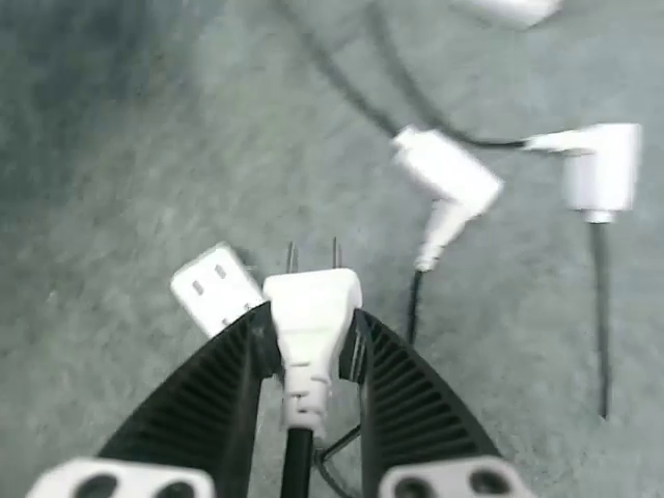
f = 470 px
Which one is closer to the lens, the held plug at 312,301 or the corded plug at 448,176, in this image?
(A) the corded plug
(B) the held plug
B
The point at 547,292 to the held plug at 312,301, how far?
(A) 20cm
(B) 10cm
A
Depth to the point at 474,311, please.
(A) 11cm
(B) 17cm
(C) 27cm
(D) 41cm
C
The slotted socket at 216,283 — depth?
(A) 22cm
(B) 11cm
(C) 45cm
A
